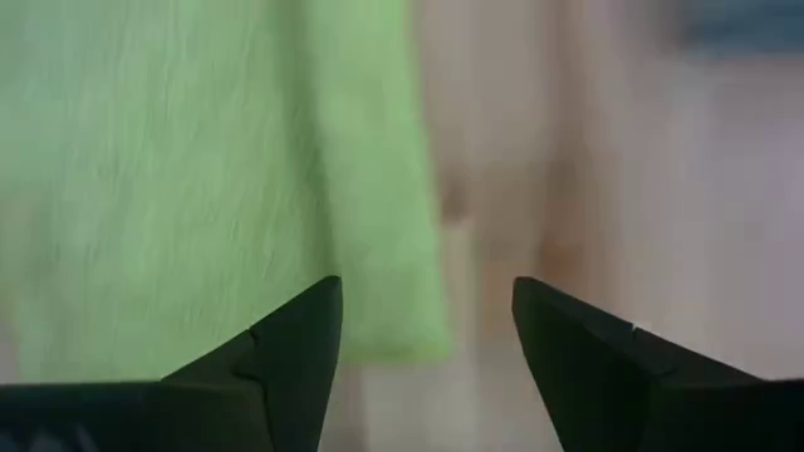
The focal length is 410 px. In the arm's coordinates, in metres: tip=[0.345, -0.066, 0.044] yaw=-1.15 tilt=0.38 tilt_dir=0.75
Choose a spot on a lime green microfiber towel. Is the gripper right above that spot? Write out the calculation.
Lime green microfiber towel: at (216, 167)
Where the gripper would land: (446, 274)
Offset right in the image ≈ -0.098 m
Offset up in the image ≈ 0.044 m
Image right, in the arm's axes = (cos(yaw), sin(yaw)) = (cos(-1.15), sin(-1.15)) = (0.408, -0.913)
Image up, in the arm's axes = (-sin(yaw), cos(yaw)) = (0.913, 0.408)
Move = offset right × image right + offset up × image up = -0.098 × (0.408, -0.913) + 0.044 × (0.913, 0.408) = (0.000, 0.107) m
Target = tip + move = (0.345, -0.066) + (0.000, 0.107) = (0.345, 0.041) m
Length of the move = √(0.000² + 0.107²) = 0.107 m
Lined up (within 0.02 m)? 0.107 ≥ 0.02, so no
